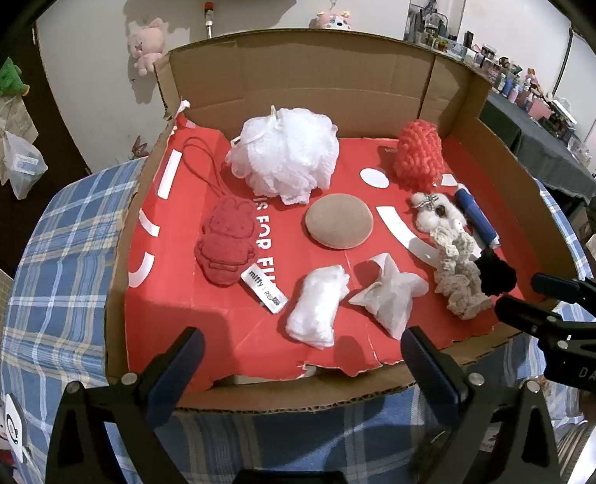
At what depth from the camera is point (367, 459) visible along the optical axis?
10.0cm

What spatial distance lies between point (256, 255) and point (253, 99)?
173 millimetres

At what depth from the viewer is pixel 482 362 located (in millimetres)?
129

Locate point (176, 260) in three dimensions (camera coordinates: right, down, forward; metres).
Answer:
(-0.086, 0.012, 0.154)

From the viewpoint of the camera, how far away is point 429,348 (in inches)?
3.05

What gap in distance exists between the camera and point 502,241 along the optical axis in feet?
0.63

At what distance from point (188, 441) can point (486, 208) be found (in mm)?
359

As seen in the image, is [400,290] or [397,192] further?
[397,192]

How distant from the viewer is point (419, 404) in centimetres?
11.7

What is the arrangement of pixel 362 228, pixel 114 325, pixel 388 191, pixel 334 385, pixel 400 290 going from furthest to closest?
1. pixel 388 191
2. pixel 362 228
3. pixel 400 290
4. pixel 334 385
5. pixel 114 325

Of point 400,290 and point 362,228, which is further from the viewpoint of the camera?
point 362,228

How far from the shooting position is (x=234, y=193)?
213 mm

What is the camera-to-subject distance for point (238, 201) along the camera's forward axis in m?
0.18

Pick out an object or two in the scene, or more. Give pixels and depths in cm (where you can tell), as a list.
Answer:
- wall (87, 75)
- crumpled white cloth (389, 294): 14.1 cm
- white wad (315, 305): 13.7 cm
- open cardboard box (313, 91): 22.1 cm
- red flat plush (225, 241): 15.5 cm
- white mesh pouf (284, 158)

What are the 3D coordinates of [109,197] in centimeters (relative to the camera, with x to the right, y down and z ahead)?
(-23.9, -6.2, 23.0)

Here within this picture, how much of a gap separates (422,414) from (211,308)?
16.5 cm

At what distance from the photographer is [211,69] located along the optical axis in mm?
181

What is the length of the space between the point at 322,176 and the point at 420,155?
0.11 metres
